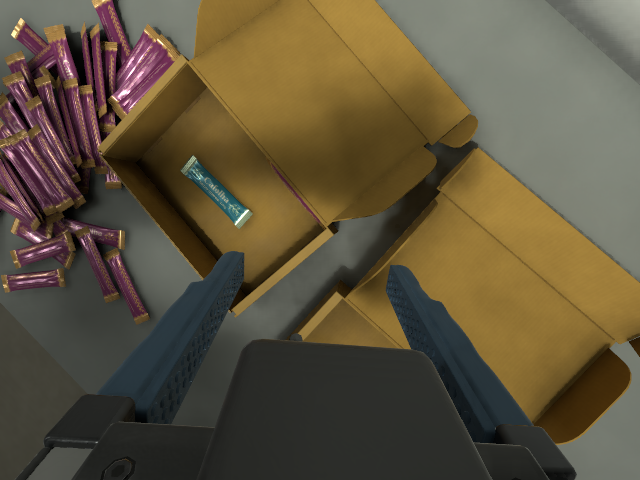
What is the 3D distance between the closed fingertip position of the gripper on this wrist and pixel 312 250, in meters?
0.092

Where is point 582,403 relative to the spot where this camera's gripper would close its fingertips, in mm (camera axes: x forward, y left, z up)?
(62, -205, -109)

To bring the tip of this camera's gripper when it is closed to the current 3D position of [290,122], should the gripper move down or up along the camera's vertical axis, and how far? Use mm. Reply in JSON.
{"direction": "up", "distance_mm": 122}

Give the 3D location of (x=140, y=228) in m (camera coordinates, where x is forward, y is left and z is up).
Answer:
(0.332, 0.202, 0.013)

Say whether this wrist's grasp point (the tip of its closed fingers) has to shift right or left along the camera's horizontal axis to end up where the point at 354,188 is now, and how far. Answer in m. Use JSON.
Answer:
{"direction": "right", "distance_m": 0.032}

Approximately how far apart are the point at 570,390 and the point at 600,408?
0.027 metres

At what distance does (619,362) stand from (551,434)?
0.251 feet

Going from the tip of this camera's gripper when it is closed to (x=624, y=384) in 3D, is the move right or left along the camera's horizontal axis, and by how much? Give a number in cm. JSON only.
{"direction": "right", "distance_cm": 22.3}

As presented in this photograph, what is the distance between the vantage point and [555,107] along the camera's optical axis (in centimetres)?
26.1

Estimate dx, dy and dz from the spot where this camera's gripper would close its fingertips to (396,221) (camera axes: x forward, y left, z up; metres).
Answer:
(0.123, -0.077, 0.036)

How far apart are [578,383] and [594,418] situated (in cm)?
3.3

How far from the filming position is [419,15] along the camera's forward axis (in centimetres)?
27.0

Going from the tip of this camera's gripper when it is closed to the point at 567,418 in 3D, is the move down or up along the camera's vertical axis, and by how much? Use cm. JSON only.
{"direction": "down", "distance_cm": 12.1}

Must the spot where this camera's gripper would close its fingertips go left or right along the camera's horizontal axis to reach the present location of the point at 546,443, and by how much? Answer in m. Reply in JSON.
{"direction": "right", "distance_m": 0.055}

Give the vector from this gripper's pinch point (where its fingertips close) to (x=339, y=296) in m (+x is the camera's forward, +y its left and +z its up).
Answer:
(0.092, -0.019, -0.032)

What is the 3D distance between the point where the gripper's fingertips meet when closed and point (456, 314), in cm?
15.3

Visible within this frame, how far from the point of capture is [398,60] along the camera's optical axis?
0.269 metres

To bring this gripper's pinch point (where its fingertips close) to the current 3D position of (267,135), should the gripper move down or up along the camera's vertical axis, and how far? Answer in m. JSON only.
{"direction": "up", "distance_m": 0.109}

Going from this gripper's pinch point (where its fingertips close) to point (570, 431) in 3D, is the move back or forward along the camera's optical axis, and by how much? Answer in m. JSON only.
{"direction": "forward", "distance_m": 0.054}

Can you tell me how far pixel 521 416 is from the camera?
7.7cm
